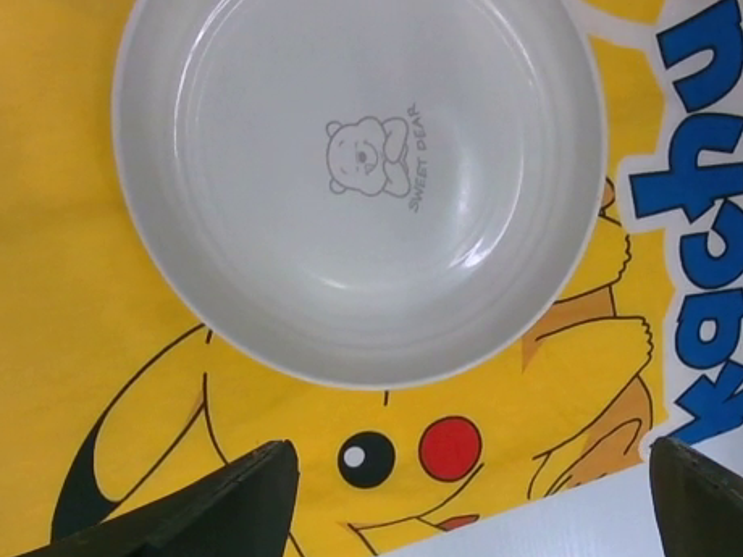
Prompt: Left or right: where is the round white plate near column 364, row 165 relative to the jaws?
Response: left

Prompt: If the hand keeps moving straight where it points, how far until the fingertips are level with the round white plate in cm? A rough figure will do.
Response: around 16 centimetres

